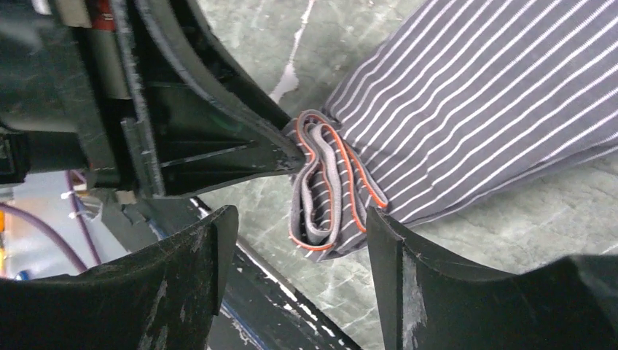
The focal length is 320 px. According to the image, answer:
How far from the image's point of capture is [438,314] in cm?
6.4

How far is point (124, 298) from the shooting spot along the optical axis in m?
0.061

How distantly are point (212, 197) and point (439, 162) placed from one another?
0.192 m

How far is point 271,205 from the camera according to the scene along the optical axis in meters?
0.236

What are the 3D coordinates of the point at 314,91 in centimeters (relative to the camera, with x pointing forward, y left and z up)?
(20.3, 0.0, 5.3)

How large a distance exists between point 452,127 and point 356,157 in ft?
0.167

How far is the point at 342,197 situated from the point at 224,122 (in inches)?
2.82

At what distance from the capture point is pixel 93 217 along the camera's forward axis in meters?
0.400

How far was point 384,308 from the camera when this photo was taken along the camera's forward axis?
4.39 inches

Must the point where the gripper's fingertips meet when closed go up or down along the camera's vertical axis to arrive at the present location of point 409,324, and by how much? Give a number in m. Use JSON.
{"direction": "down", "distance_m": 0.022}

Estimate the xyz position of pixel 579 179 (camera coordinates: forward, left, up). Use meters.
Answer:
(0.136, -0.115, -0.003)

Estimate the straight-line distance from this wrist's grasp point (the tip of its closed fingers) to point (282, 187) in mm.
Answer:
81

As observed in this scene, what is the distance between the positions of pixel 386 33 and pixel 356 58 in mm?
22

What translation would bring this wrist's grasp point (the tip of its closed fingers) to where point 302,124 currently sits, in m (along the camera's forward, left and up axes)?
(0.033, 0.002, 0.047)

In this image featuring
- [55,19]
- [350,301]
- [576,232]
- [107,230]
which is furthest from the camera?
[107,230]

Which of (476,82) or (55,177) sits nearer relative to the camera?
(476,82)

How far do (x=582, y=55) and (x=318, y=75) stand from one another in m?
0.129

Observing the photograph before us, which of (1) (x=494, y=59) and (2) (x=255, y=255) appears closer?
(1) (x=494, y=59)

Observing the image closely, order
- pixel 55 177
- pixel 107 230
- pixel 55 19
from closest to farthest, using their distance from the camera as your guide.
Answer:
1. pixel 55 19
2. pixel 107 230
3. pixel 55 177

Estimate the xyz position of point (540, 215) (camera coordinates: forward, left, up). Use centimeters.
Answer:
(14.5, -10.5, -1.9)

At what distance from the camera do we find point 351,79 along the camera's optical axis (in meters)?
0.178

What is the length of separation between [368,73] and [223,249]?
0.380ft

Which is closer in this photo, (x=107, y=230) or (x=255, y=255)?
(x=255, y=255)

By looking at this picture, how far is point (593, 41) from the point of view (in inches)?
4.73

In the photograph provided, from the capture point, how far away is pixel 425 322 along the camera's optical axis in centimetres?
7.1

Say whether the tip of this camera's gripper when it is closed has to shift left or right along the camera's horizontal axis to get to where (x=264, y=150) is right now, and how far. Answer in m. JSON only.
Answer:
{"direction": "left", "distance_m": 0.021}

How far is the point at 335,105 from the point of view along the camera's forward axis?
186mm
